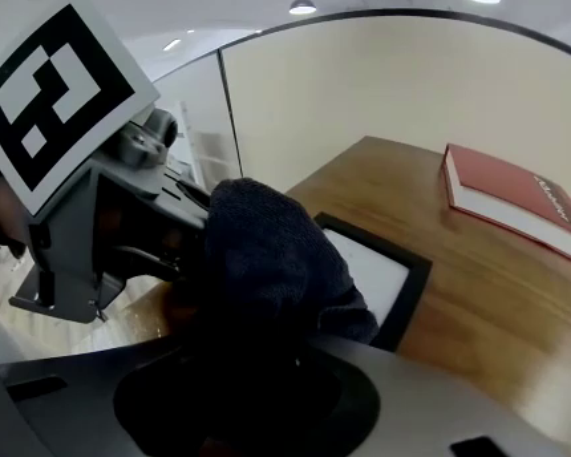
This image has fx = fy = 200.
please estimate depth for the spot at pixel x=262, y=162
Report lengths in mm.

~710 millimetres

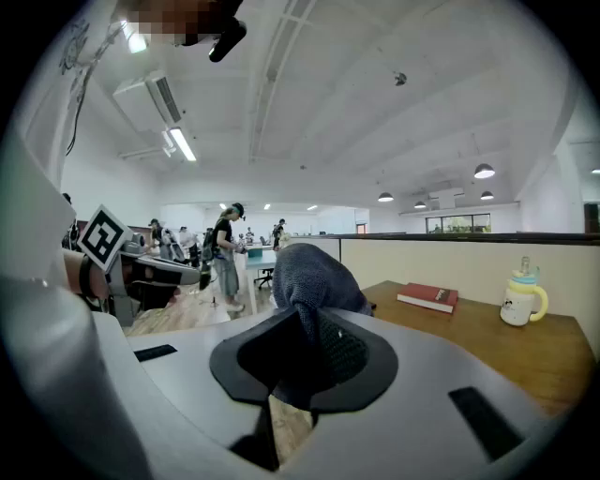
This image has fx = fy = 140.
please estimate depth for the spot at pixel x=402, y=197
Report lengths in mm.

~5188 millimetres

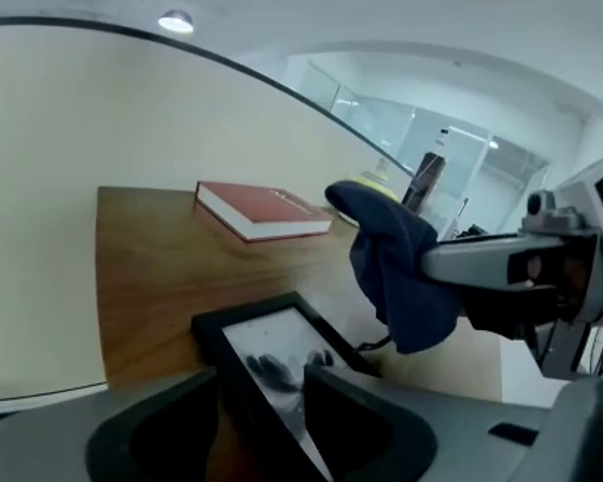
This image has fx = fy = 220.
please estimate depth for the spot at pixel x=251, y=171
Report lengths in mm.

~490 millimetres

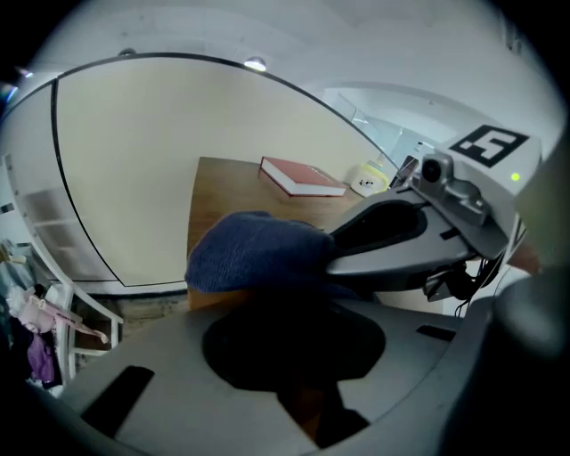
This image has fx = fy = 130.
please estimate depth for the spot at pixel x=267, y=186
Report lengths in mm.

~297 millimetres

